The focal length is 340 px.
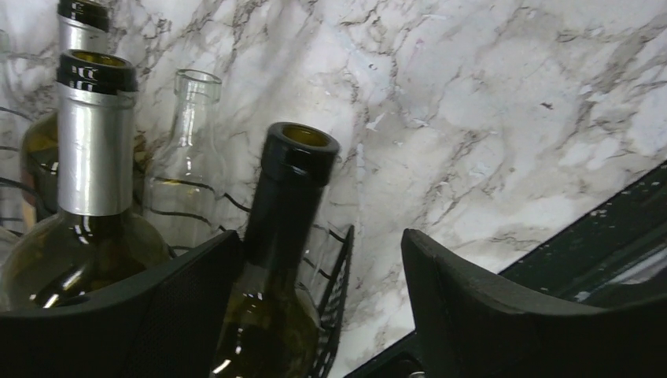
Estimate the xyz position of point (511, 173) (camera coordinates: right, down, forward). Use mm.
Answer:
(142, -16, 275)

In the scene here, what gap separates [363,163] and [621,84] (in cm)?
19.5

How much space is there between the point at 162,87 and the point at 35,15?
4.71 inches

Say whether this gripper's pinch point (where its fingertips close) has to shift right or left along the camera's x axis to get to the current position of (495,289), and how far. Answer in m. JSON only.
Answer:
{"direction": "right", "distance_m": 0.046}

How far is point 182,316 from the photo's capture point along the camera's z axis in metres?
0.087

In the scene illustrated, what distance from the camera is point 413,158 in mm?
282

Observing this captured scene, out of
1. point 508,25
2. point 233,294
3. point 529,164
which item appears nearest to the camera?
point 233,294

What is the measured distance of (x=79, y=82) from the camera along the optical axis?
130mm

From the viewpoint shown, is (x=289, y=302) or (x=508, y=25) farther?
(x=508, y=25)

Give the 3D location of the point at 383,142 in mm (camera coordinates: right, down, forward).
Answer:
(39, -41, 281)

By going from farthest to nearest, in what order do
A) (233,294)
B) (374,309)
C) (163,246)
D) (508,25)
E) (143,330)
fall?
(374,309)
(508,25)
(163,246)
(233,294)
(143,330)

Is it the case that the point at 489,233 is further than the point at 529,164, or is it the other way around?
the point at 489,233

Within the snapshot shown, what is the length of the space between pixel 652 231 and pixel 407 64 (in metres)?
0.240

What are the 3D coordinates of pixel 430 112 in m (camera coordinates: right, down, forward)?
(0.074, -0.063, 0.267)

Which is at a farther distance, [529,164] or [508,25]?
[529,164]

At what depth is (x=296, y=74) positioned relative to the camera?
271 millimetres

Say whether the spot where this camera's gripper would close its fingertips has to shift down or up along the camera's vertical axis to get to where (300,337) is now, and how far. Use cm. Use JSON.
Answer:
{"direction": "down", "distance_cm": 4.9}

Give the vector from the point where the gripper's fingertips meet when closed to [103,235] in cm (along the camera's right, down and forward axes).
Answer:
(-10.4, 0.1, 1.2)

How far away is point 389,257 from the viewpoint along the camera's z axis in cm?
31.9

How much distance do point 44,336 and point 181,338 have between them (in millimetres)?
44

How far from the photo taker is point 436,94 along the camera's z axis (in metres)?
0.262

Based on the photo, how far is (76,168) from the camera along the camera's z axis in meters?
0.145

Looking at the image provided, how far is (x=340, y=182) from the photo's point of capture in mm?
299

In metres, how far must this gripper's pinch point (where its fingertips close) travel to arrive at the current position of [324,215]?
0.163

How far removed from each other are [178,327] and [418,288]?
0.247 feet

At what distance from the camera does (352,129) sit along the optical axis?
0.281 m

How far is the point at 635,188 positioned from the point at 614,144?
1.65 inches
